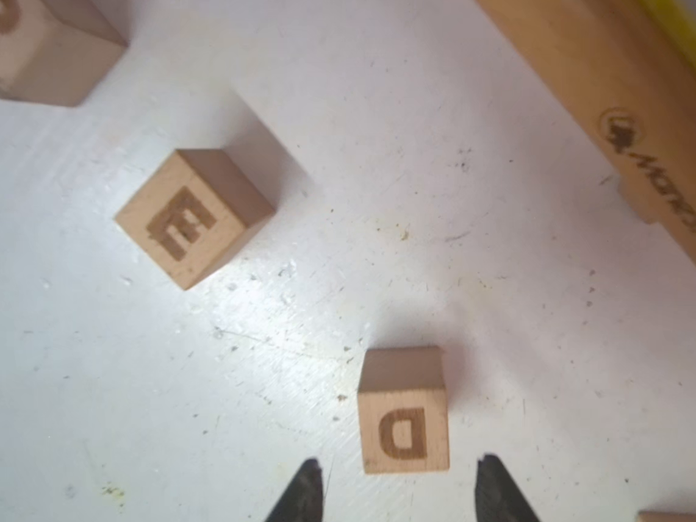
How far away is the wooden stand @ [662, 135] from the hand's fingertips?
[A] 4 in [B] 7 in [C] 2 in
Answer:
A
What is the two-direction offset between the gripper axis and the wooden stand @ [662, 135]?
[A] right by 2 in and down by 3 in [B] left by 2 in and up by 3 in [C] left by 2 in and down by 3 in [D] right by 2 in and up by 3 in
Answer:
D
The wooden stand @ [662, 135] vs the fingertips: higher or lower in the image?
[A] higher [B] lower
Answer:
A
